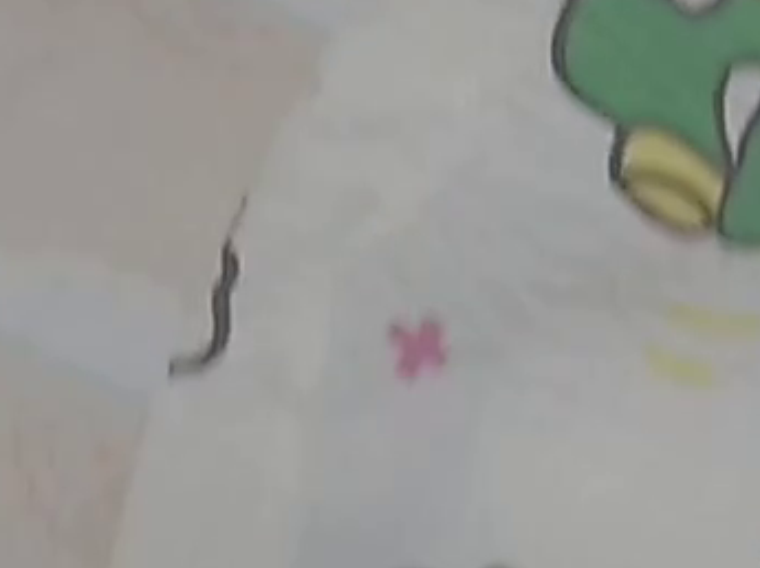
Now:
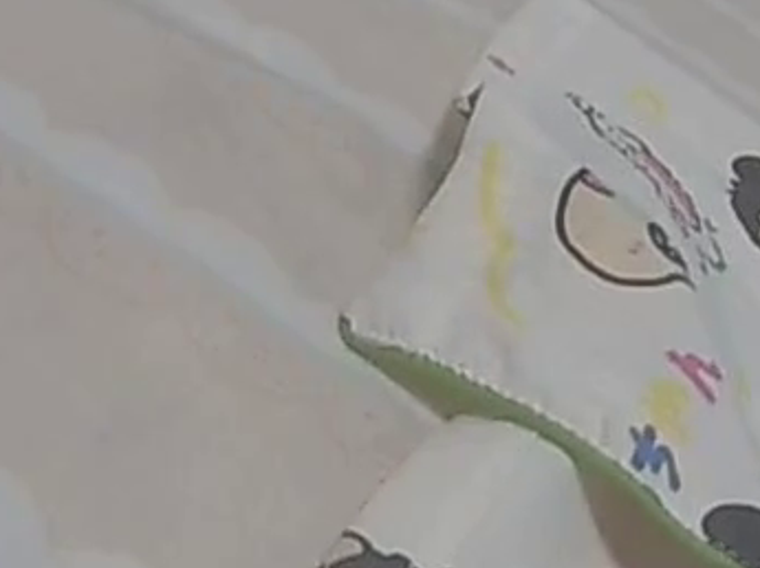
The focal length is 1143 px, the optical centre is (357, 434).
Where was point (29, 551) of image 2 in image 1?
out of view
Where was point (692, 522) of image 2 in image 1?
out of view
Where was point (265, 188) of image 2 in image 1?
out of view
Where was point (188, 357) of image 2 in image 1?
out of view
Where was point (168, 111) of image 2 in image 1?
out of view
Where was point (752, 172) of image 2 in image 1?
out of view
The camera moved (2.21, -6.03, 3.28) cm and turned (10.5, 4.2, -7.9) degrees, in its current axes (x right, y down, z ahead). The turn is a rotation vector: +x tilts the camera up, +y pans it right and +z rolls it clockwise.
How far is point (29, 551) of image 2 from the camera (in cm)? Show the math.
Same point in image 1: out of view, so can't triangulate
Estimated depth ≈ 15.2 cm
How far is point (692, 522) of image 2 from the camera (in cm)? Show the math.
Same point in image 1: out of view, so can't triangulate
Estimated depth ≈ 18.6 cm
